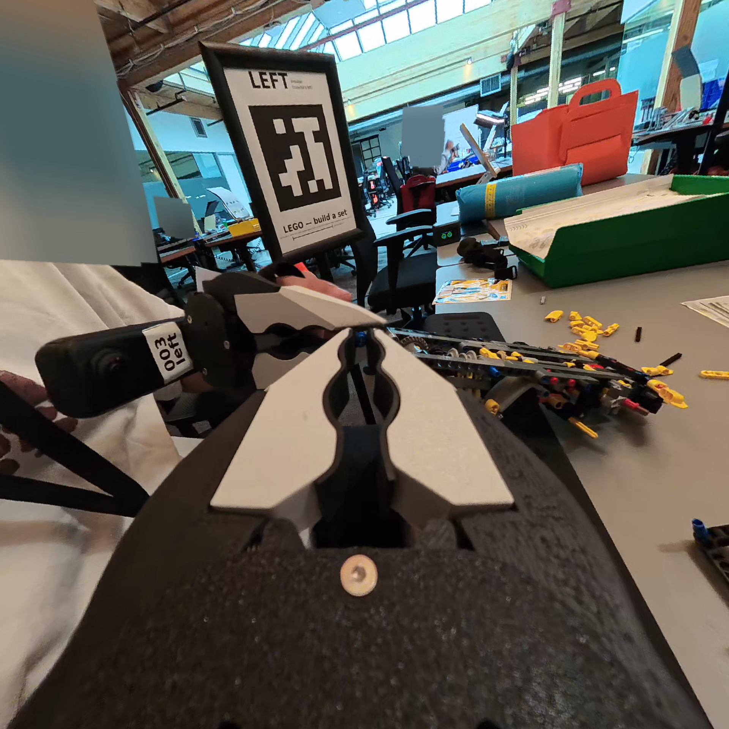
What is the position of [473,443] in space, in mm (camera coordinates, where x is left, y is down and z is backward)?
(-28, 20, -78)

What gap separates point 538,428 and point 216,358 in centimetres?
26.6

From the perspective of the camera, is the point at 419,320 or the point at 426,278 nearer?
the point at 426,278

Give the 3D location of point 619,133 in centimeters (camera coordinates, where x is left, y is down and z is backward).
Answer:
(-92.1, -83.5, -110.5)

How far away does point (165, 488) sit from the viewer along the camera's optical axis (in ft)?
0.221

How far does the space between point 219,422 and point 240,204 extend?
3.904 metres

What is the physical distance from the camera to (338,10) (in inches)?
141.30

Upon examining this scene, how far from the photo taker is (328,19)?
3732 millimetres

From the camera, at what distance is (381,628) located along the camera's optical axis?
0.044m

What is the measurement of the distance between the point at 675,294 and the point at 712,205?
0.131m

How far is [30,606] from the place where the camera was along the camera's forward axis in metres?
0.171

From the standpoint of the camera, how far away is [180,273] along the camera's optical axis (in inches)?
159.56

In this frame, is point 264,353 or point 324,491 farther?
point 264,353

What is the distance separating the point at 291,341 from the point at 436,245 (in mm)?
860

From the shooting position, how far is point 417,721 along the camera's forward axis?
0.120 ft

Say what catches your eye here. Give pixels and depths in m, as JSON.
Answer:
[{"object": "long black-and-yellow lego model", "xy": [532, 371], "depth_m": 0.217}]

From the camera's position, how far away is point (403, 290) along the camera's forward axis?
133.9 cm

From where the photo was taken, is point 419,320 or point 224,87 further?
point 419,320
